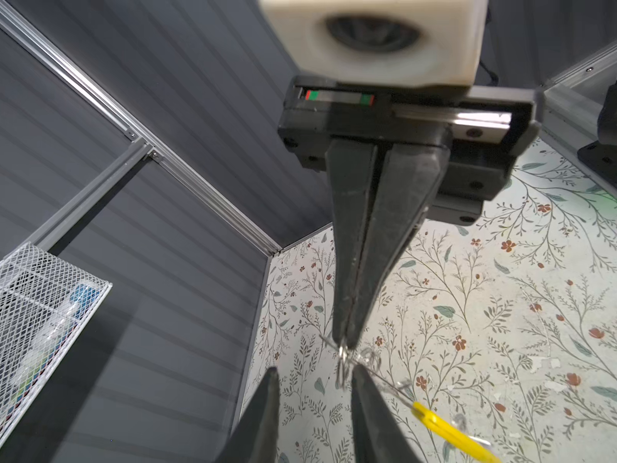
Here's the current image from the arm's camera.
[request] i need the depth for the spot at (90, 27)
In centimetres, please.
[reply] 52.8 cm.
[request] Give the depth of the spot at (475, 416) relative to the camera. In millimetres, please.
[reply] Estimated at 312 mm.
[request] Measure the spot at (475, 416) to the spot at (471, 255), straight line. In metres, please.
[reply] approx 0.221 m
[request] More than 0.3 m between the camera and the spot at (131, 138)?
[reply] Yes
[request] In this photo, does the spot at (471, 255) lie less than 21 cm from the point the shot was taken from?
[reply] No
